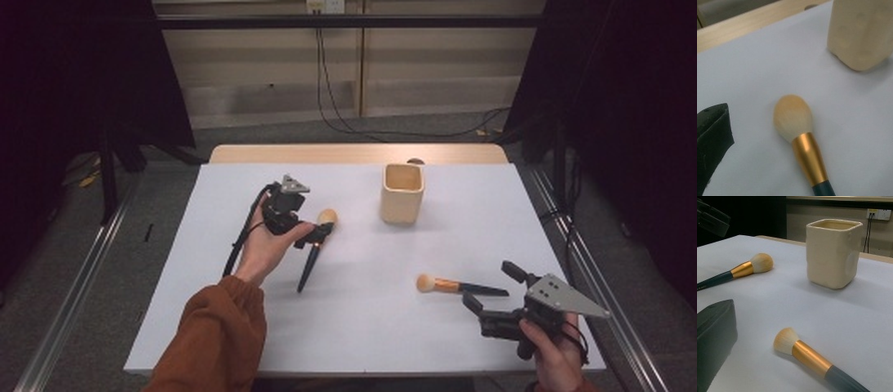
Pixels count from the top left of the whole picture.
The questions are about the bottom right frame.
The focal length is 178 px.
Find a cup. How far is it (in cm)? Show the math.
Position in the image: (833, 253)
Edge pixels: (806, 253), (859, 253)
Apparent size = 859 - 806 = 53 px
Physical size ~ 9.4 cm
Depth = focal length * physical size / apparent size = 178 * 9.4 / 53 = 31.6 cm
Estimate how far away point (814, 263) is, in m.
0.322
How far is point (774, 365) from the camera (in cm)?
19.7
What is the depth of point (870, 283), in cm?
34.7
